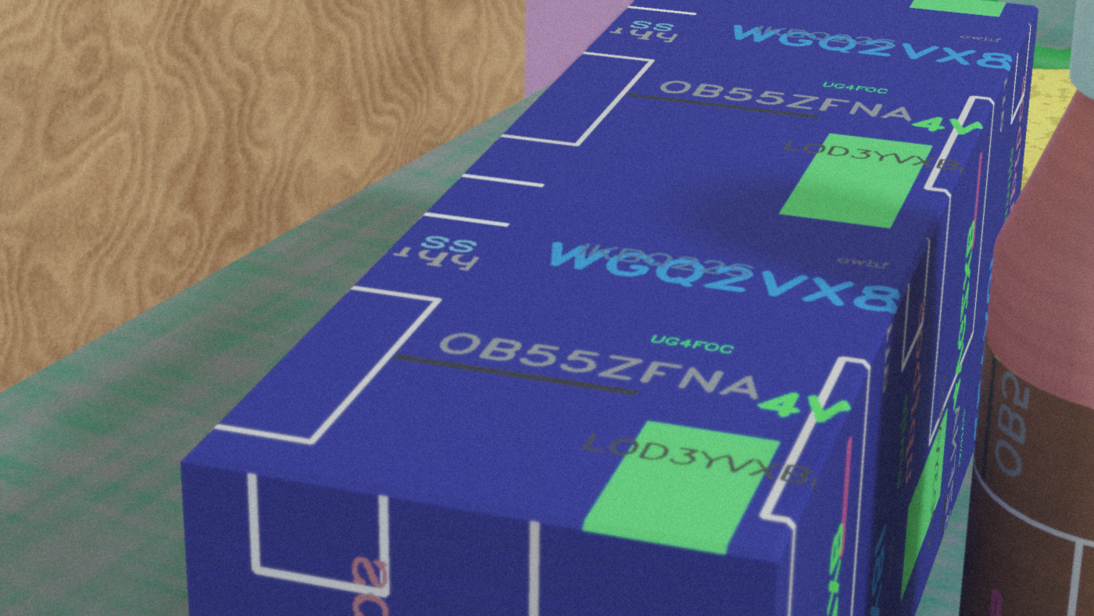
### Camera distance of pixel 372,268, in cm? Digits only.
34.0

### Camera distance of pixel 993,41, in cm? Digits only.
43.4

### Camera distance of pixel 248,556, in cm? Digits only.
29.2

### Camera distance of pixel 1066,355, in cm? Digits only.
30.8

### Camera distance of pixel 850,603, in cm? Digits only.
32.7

